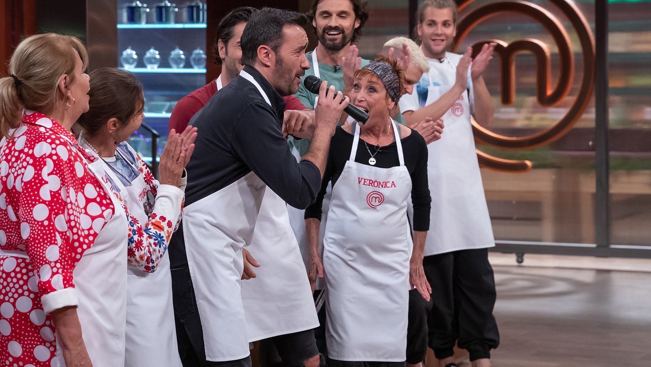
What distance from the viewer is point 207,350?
3623mm

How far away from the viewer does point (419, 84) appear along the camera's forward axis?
6.37 m

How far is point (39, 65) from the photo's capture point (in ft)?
9.25

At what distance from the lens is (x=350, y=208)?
486 centimetres

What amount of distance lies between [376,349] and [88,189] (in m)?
2.20

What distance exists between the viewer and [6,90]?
281 centimetres

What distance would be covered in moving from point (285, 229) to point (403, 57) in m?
1.68

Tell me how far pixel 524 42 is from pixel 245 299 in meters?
9.38

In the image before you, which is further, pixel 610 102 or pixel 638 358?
pixel 610 102

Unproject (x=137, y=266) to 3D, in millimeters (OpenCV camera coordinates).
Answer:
(-425, 188, 3203)

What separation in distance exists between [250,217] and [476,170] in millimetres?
2782

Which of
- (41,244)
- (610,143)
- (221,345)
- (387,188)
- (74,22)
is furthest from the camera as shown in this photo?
(610,143)

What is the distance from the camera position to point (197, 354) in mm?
3687

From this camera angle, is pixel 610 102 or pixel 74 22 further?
pixel 610 102

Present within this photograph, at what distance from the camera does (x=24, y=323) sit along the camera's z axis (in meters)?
2.79

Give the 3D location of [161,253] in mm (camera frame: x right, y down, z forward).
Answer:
(-375, 159, 3234)

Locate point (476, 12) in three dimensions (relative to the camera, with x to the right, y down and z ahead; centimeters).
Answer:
(142, -161, 1334)

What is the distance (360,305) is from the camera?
4.85m

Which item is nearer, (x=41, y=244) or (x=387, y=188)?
(x=41, y=244)

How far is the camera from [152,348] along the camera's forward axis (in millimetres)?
3244

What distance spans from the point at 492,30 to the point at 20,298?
10954mm

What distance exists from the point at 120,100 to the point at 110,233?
55cm

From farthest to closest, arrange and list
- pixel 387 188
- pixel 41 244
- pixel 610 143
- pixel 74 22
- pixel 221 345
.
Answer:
pixel 610 143 > pixel 74 22 > pixel 387 188 > pixel 221 345 > pixel 41 244
